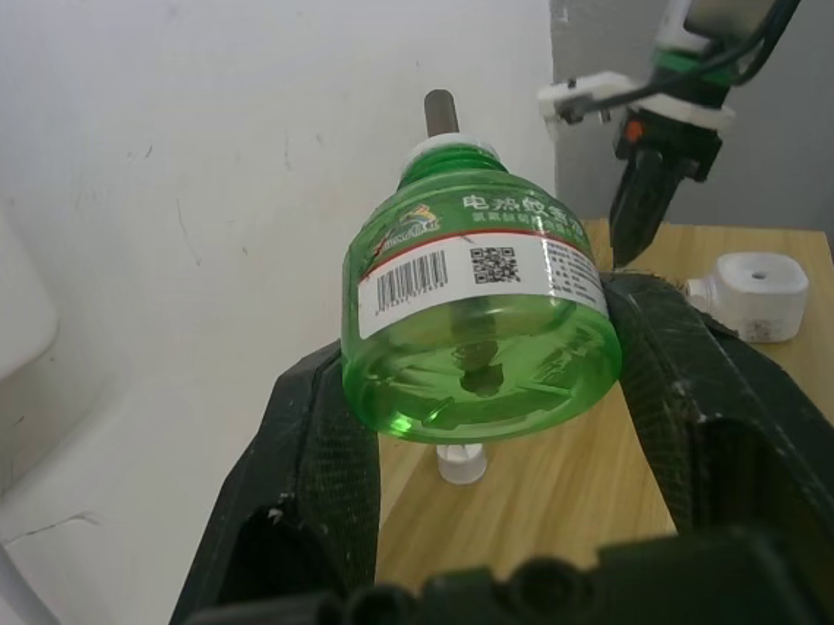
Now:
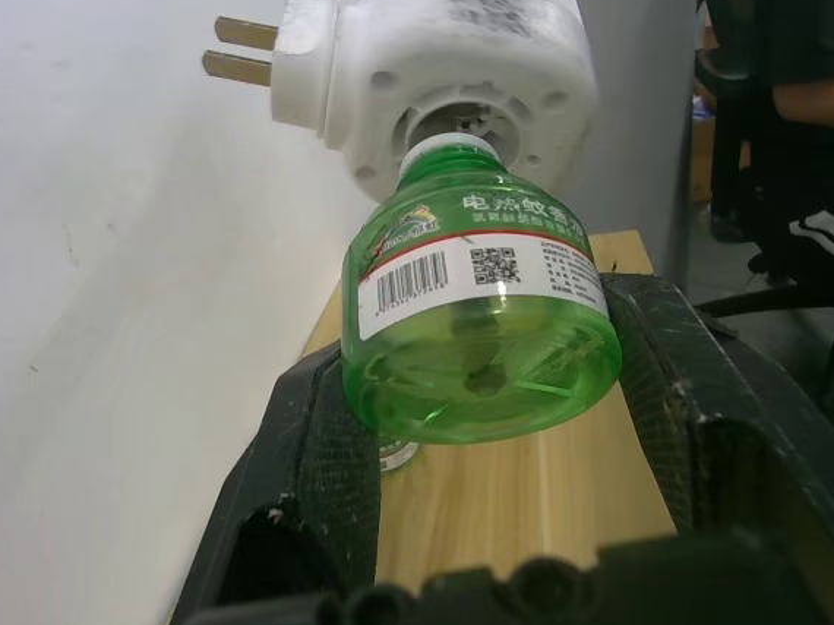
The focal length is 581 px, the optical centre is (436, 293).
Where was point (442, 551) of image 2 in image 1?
[585, 529]
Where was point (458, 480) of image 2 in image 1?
[610, 469]
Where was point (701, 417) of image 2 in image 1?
on the gripper
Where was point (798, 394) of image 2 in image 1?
on the gripper
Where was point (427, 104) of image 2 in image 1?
moved
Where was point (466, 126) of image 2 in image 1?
moved
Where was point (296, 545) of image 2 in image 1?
on the gripper
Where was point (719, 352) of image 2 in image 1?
on the gripper
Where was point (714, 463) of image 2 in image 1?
on the gripper
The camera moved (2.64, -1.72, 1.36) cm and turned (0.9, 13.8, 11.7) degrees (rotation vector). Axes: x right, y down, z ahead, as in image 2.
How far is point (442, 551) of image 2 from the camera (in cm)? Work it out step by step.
Same point in image 1: (585, 529)
Lens distortion: small
With the camera's turn undone = (585, 529) rotated by (-0.9, -13.8, -11.7) degrees = (487, 510)
Disparity in x = 487 - 442 = 45 px
Pixels from centre = 487 - 436 = 51 px
Depth = (focal length * move right - pixels from centre * move ahead) / disparity = (581 * 2.64 - 51 * 1.36) / 45 = (1533.84 - 69.36) / 45 = 1464.48 / 45 = 32.5 cm
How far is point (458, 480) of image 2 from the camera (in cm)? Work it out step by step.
Same point in image 1: (610, 469)
Lens distortion: small
With the camera's turn undone = (610, 469) rotated by (-0.9, -13.8, -11.7) degrees = (498, 447)
Disparity in x = 498 - 458 = 40 px
Pixels from centre = 498 - 436 = 62 px
Depth = (focal length * move right - pixels from centre * move ahead) / disparity = (581 * 2.64 - 62 * 1.36) / 40 = (1533.84 - 84.32) / 40 = 1449.52 / 40 = 36.2 cm
